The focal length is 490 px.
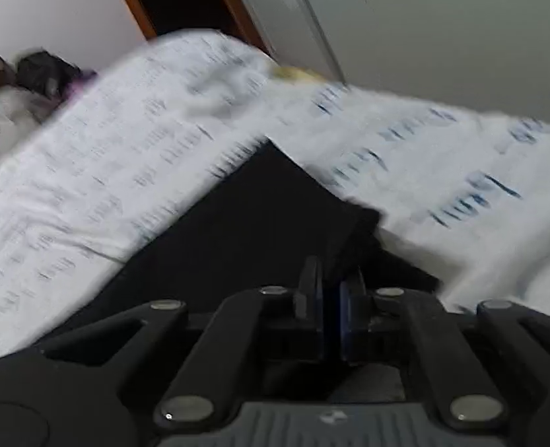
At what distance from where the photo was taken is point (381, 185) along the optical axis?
0.187 metres

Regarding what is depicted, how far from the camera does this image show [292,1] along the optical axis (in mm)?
1034

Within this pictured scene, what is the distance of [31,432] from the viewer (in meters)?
0.056

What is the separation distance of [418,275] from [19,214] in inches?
16.63

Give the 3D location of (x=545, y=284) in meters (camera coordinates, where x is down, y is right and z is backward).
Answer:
(0.018, 0.071, -0.117)

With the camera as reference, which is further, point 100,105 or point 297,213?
point 100,105

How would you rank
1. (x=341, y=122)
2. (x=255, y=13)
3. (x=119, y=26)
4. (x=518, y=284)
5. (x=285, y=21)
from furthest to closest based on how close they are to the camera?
(x=119, y=26), (x=255, y=13), (x=285, y=21), (x=341, y=122), (x=518, y=284)

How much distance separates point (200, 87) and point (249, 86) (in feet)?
0.241

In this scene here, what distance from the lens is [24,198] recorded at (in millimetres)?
471

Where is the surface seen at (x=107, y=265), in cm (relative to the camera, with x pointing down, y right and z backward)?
(2.5, -9.1, -25.8)

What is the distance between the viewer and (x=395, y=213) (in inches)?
6.77

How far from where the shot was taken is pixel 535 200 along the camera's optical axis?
0.137m

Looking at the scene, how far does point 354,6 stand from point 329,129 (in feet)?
2.040

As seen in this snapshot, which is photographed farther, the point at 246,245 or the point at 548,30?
the point at 548,30

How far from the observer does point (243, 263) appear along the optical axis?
6.41 inches

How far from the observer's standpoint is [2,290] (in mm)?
323

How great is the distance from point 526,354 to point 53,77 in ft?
8.777

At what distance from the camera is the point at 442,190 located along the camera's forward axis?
16.6 centimetres

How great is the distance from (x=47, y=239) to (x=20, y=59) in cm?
254.3

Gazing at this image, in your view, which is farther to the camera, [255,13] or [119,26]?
[119,26]

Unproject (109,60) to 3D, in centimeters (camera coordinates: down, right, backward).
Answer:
(-90.5, -97.4, -262.4)

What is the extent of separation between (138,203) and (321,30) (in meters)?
0.831

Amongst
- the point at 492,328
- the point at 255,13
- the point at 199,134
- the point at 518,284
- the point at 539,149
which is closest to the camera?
the point at 492,328
